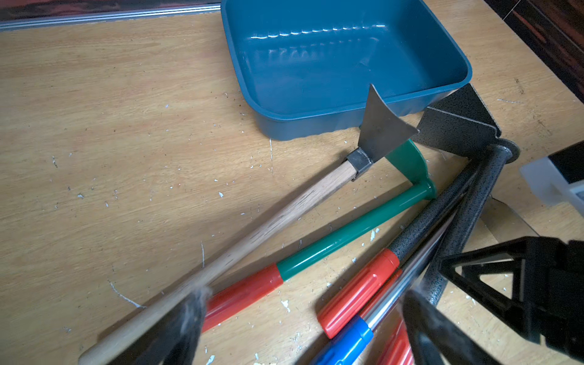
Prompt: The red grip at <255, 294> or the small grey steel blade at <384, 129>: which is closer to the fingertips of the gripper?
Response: red grip

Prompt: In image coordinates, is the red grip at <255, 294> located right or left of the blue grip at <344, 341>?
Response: left

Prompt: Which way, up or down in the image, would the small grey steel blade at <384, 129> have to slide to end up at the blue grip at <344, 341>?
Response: down

